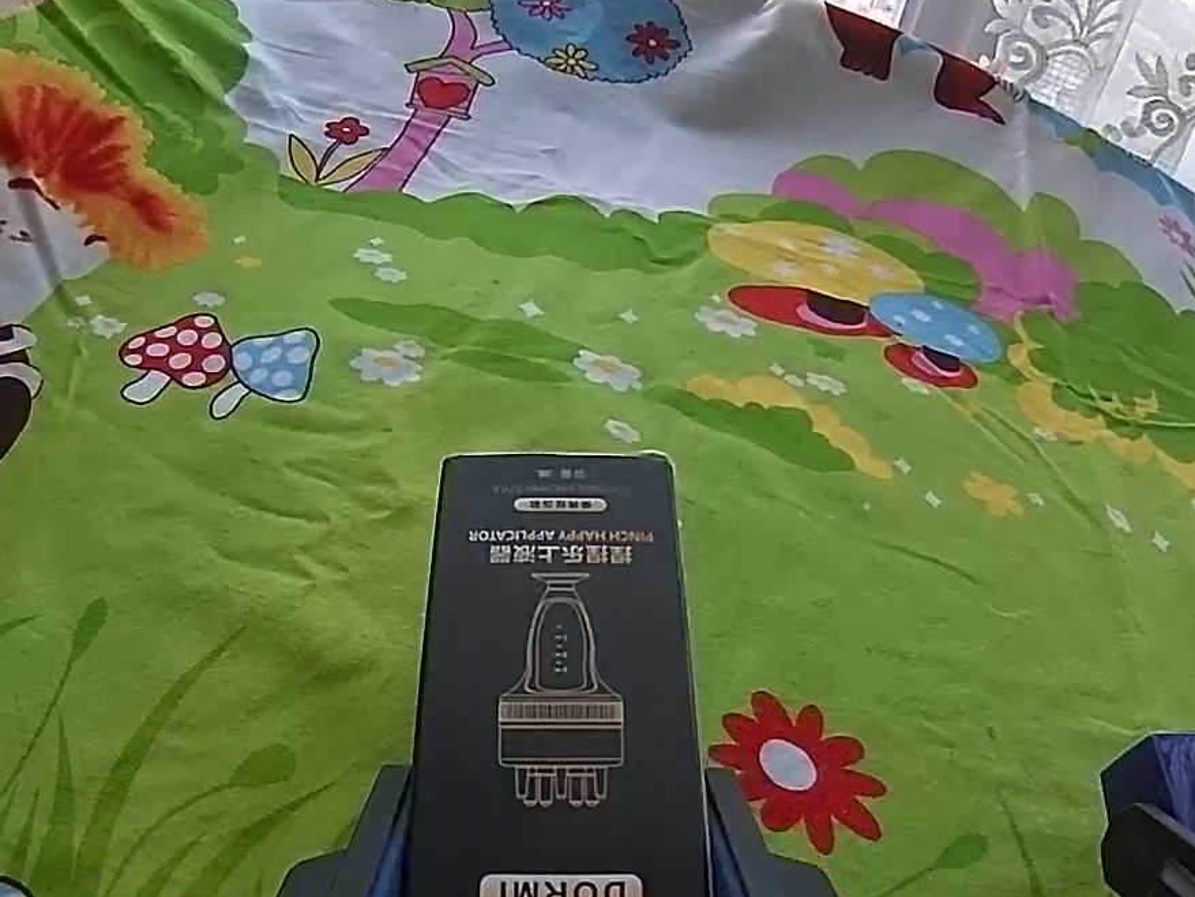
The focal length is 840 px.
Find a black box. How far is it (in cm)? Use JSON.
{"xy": [555, 815], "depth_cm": 10.2}
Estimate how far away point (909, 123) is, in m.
0.34
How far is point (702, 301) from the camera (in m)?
0.27
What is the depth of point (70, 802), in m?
0.14
